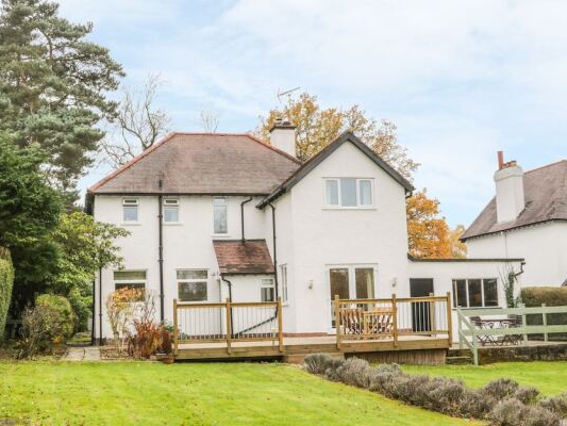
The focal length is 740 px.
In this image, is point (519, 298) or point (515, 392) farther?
point (519, 298)

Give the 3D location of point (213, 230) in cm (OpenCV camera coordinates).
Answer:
(-273, 68, 2861)

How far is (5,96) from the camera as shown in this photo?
1539 inches

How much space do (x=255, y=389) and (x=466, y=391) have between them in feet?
13.0

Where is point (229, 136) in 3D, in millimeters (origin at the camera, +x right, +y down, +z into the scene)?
(-2390, -3351, 32462)

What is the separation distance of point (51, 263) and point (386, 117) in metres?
28.1

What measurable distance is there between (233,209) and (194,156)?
320 centimetres

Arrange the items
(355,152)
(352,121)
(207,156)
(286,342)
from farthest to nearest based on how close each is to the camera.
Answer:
(352,121) > (207,156) > (355,152) > (286,342)

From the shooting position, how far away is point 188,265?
28.1 meters

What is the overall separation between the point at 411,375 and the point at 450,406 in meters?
2.12

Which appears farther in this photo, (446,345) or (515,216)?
(515,216)

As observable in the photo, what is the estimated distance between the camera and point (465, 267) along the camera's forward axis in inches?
1106

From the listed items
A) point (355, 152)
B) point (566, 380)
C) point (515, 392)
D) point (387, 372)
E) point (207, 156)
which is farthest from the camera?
point (207, 156)

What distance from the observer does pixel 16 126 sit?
128ft

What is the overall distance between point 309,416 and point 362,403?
1.81 m

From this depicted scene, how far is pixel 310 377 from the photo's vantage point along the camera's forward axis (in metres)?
16.3

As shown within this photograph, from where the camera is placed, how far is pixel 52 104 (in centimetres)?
4217

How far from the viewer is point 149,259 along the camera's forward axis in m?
27.8

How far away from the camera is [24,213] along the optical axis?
869 inches

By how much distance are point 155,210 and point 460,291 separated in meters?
11.9

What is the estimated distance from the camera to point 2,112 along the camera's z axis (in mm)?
39049

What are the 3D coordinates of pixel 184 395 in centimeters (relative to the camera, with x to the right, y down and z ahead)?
(-173, 319, 1287)

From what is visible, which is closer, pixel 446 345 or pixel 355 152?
pixel 446 345
